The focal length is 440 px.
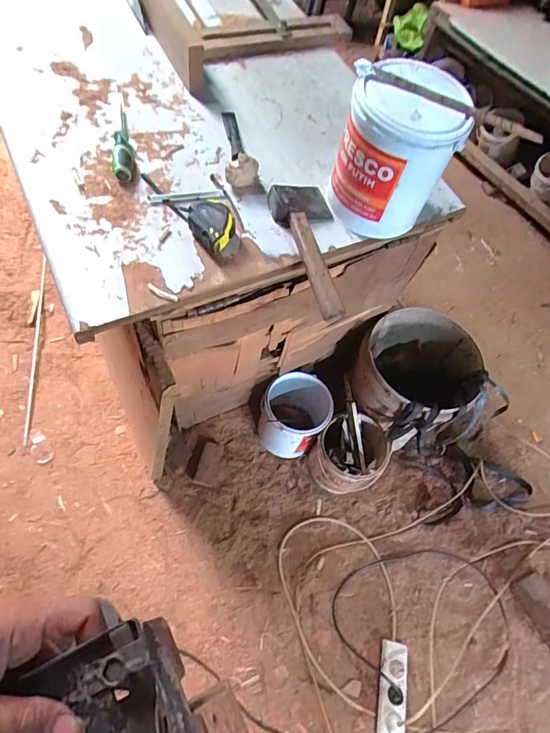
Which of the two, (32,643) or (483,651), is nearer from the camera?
(32,643)

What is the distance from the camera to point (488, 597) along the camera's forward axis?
3.802 feet

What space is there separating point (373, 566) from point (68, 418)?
97.7 centimetres

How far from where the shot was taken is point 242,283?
0.697 m

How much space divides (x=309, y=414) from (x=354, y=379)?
0.255 metres

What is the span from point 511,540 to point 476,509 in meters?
0.117

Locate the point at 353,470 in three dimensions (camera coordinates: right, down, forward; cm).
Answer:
(19.7, 26.2, 109.9)

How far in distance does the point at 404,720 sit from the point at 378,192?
3.586 feet

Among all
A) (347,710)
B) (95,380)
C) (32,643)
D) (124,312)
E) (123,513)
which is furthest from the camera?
(95,380)

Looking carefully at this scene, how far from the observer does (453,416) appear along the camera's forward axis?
1027mm

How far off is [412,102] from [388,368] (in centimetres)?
78.3

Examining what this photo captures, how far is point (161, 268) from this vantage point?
26.81 inches

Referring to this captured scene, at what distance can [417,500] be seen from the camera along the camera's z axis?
125.6cm

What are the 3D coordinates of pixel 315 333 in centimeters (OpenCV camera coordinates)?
(9.4, -7.6, 101.3)

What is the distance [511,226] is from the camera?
1.696 metres

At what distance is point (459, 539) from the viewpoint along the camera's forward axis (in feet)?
3.998

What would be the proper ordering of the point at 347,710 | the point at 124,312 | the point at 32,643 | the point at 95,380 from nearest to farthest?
the point at 32,643, the point at 124,312, the point at 347,710, the point at 95,380

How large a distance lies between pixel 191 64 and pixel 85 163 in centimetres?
26.0

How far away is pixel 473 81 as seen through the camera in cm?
160.5

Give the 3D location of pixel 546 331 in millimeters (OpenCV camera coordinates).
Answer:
(958, -125, 1546)

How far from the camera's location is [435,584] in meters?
1.165

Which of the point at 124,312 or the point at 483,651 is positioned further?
the point at 483,651

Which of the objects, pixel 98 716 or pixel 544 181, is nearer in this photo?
pixel 98 716
